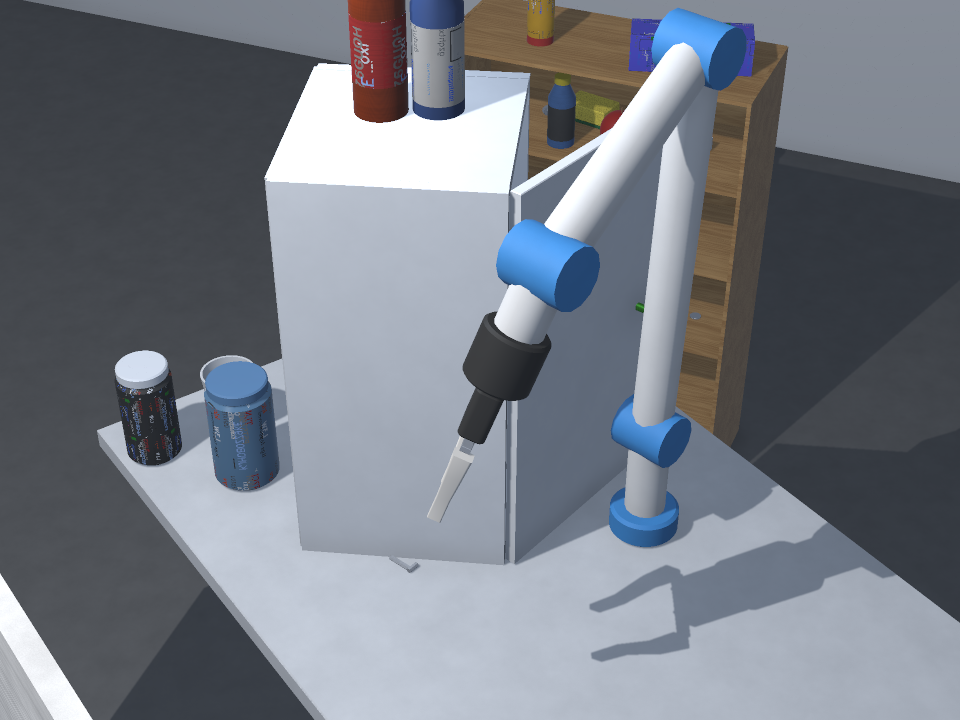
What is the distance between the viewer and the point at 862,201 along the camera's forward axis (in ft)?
13.43

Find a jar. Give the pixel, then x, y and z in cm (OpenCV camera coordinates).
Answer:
(148,408), at (-41.5, 6.1, 188.3)

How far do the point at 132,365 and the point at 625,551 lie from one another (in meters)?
0.65

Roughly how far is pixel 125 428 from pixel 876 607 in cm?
94.8

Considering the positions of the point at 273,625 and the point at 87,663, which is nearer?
the point at 273,625

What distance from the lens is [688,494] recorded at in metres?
1.90

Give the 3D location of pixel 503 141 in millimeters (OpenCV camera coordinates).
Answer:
(25, -230, 1583)

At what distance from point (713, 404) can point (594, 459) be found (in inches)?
45.58

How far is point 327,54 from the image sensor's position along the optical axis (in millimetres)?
4804

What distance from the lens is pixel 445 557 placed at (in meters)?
1.80

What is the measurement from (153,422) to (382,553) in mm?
345

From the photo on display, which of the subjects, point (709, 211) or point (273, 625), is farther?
point (709, 211)

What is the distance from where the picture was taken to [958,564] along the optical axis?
9.711 feet

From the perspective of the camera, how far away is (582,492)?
186.4cm

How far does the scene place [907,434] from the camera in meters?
3.29

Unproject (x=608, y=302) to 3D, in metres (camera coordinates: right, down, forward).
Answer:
(0.147, -0.066, 1.725)

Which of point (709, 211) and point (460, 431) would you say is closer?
point (460, 431)

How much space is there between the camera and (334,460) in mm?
1726
